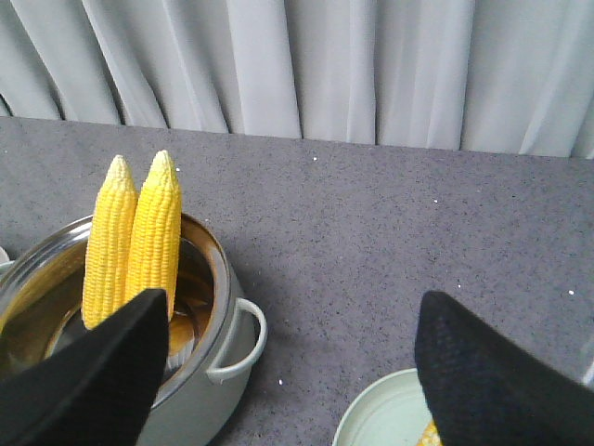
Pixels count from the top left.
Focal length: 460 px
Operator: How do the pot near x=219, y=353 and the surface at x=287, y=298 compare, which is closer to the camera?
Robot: The pot near x=219, y=353
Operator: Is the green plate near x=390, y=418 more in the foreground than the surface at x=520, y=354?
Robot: No
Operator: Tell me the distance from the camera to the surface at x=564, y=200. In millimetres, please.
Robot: 602 mm
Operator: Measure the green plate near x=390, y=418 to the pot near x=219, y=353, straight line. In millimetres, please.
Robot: 177 mm
